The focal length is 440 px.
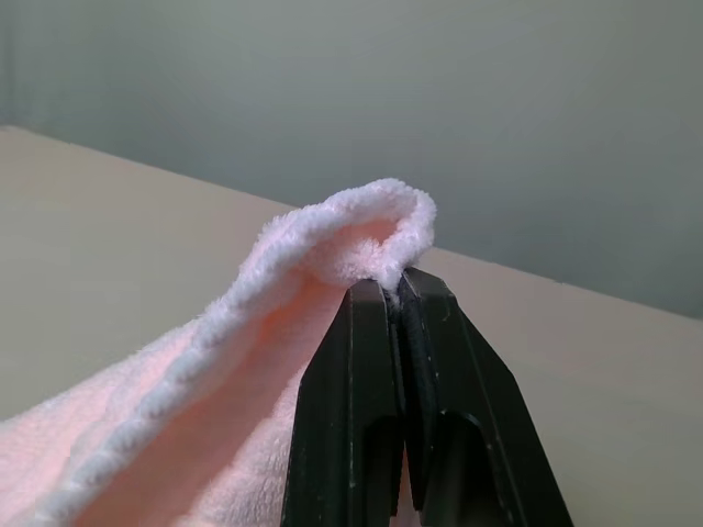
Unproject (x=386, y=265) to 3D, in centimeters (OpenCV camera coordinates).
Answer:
(0.8, 0.0, 9.1)

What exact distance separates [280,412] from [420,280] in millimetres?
40

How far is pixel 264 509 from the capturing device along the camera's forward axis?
0.273ft

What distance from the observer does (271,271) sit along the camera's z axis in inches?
3.58

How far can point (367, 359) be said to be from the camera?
66 millimetres

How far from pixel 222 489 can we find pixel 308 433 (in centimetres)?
4.0

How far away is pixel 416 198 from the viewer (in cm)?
10.0

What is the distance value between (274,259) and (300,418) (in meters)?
0.038

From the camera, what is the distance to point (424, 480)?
65mm

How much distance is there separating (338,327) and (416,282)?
20 millimetres

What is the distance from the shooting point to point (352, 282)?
9.6 cm

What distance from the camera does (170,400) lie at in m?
0.082

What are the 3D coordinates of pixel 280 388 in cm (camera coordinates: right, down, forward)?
(-1.4, 2.7, 9.4)

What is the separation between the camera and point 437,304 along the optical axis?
0.076 m

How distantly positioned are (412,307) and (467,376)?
0.68 inches

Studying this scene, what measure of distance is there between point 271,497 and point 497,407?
0.161 feet

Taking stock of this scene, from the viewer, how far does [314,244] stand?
94mm

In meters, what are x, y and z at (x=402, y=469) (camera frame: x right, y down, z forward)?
(0.009, 0.032, 0.067)
